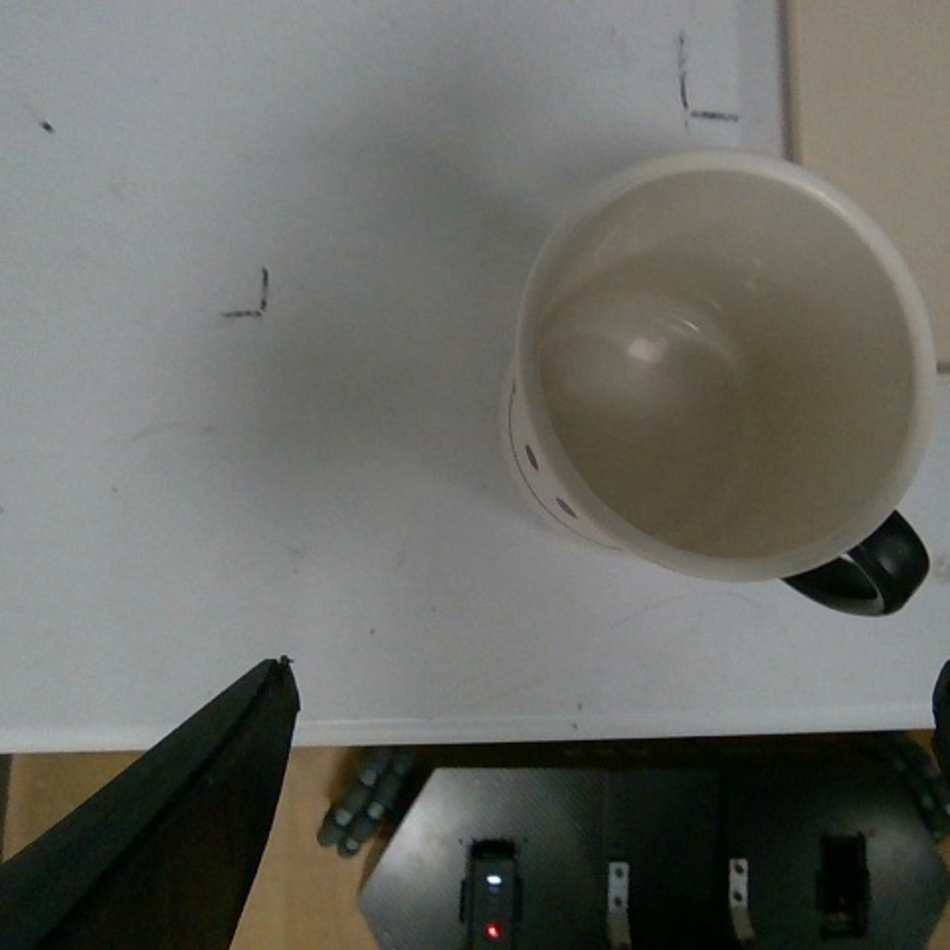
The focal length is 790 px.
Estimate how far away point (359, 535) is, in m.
0.237
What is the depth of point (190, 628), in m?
0.228
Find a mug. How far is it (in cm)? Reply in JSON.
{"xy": [723, 375], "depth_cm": 25.5}
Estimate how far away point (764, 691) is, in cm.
24.9
